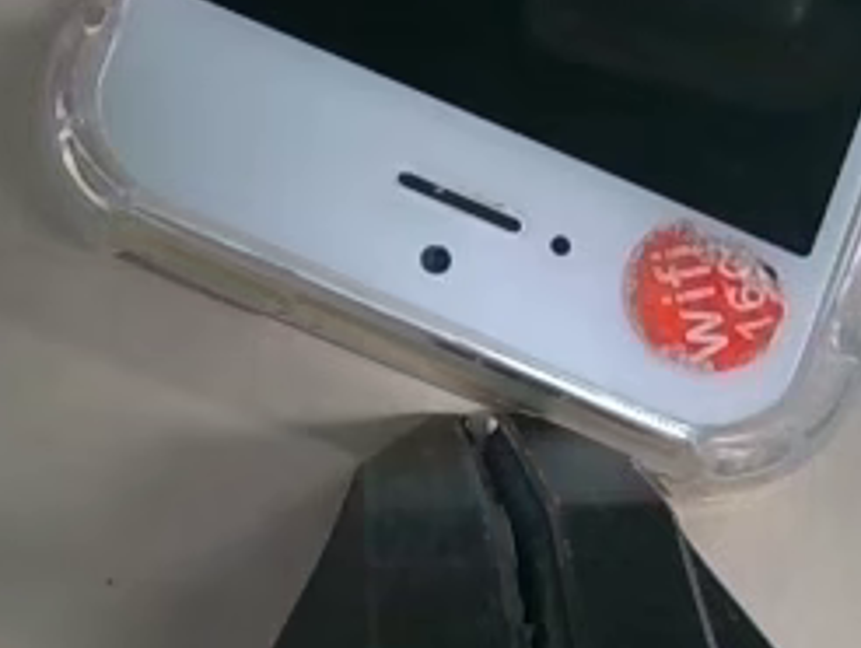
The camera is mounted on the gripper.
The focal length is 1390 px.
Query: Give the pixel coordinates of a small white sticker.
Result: Not in the image.
